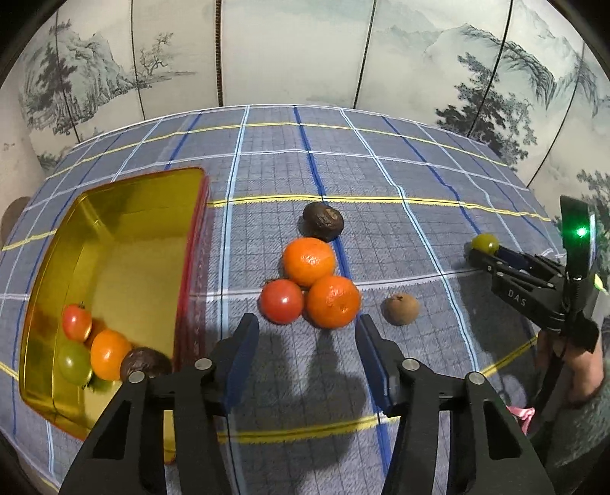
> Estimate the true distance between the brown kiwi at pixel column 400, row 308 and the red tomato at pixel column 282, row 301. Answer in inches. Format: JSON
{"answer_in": 3.4}
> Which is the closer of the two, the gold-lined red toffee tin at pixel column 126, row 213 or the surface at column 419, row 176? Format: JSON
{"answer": "gold-lined red toffee tin at pixel column 126, row 213"}
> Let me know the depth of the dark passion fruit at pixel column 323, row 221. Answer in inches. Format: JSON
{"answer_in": 7.8}
